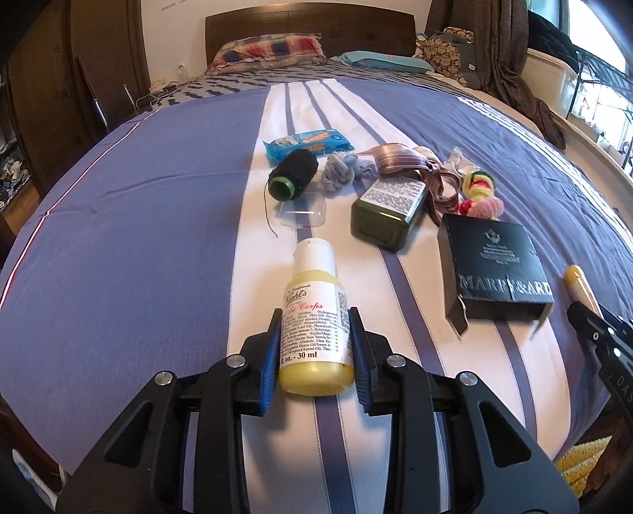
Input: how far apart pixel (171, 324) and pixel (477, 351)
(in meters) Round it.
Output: 0.17 meters
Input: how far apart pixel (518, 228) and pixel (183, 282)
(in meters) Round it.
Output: 0.23 meters
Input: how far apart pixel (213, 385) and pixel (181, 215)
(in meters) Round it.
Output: 0.17 meters
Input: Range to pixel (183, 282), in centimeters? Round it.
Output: 14 centimeters
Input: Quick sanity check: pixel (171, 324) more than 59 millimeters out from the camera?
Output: Yes
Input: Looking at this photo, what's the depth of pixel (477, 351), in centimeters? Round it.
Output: 10 centimeters
